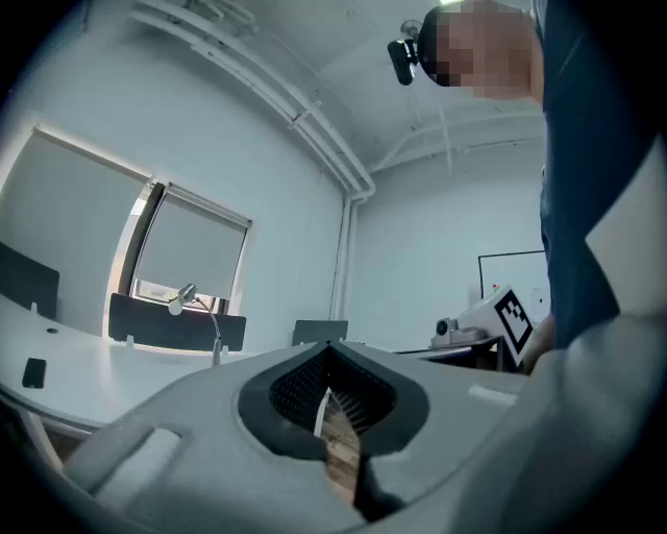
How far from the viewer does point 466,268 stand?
55.14 inches

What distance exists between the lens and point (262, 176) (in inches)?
48.35

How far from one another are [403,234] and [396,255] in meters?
0.30

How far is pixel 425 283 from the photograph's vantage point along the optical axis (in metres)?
1.60

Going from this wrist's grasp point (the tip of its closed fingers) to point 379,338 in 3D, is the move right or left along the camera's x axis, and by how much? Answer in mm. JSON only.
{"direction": "right", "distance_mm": 536}

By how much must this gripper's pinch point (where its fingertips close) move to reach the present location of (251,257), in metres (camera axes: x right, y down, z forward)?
(-0.619, -0.117, 1.005)

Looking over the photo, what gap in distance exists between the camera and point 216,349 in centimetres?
47.1

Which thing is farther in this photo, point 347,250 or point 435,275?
point 347,250

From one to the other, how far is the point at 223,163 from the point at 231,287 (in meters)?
1.00

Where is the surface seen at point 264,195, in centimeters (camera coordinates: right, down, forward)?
(-59.1, -60.7, 123.8)

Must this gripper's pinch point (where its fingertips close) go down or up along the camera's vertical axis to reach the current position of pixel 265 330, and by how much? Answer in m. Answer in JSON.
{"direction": "down", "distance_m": 0.461}

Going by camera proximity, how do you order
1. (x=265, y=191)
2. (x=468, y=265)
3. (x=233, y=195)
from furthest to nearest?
(x=468, y=265) → (x=265, y=191) → (x=233, y=195)

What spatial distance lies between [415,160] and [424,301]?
221.2cm

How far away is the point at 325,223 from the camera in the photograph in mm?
1869

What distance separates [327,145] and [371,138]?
40.91 inches

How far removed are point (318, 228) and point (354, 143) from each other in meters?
1.60

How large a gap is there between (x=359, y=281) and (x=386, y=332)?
28.11 inches

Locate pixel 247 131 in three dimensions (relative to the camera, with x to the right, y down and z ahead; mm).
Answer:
(-780, -1231, 1083)

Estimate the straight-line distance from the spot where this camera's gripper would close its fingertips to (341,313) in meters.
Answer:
1.81

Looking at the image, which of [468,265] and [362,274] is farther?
[362,274]

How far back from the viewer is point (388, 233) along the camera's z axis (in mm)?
2006

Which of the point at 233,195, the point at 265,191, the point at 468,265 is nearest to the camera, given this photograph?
the point at 233,195

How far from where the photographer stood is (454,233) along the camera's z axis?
1550 mm

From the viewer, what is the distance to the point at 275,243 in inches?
51.25

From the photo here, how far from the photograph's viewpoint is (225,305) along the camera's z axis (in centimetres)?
112.6

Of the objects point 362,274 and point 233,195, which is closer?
point 233,195

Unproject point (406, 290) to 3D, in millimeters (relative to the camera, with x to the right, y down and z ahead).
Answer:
(851, 286, 1685)
